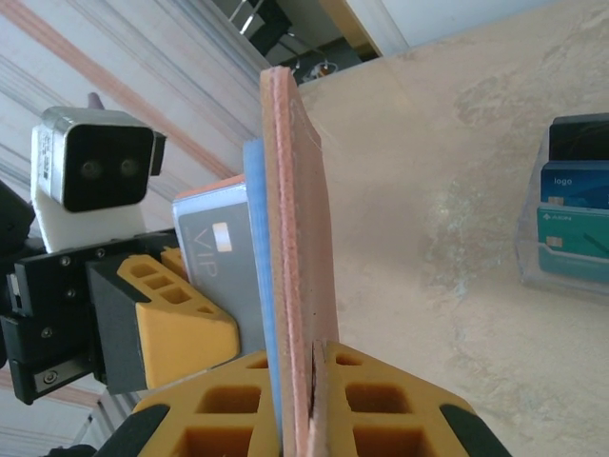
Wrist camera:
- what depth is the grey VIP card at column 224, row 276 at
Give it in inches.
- 5.7 inches
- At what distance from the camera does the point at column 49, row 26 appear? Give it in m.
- 0.620 meters
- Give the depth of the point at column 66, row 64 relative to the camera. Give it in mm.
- 641 millimeters
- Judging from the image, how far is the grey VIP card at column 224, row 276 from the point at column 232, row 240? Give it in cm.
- 1.7 centimeters
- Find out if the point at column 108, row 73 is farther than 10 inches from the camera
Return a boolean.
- true
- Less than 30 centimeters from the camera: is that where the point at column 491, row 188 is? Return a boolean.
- false
